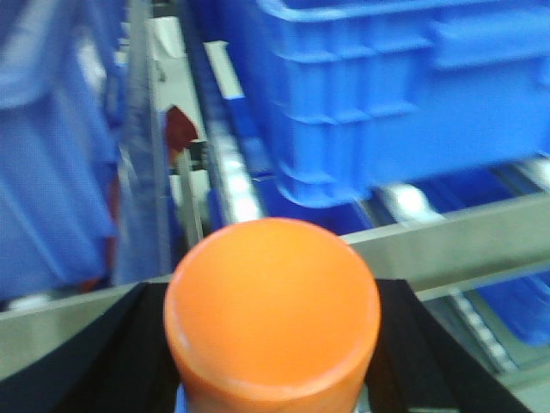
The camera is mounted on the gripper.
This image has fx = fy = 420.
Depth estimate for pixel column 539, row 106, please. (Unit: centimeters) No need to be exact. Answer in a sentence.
Along the camera's viewing axis, pixel column 539, row 106 is 35 cm out.

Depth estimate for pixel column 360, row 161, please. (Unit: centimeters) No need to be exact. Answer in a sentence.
Along the camera's viewing axis, pixel column 360, row 161 is 34 cm out.

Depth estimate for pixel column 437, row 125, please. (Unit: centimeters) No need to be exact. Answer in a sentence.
Along the camera's viewing axis, pixel column 437, row 125 is 34 cm out.

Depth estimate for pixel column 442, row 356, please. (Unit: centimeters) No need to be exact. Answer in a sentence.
Along the camera's viewing axis, pixel column 442, row 356 is 8 cm out.

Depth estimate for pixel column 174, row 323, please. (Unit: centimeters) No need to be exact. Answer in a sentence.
Along the camera's viewing axis, pixel column 174, row 323 is 8 cm out.

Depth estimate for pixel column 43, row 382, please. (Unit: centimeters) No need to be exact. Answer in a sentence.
Along the camera's viewing axis, pixel column 43, row 382 is 7 cm out.

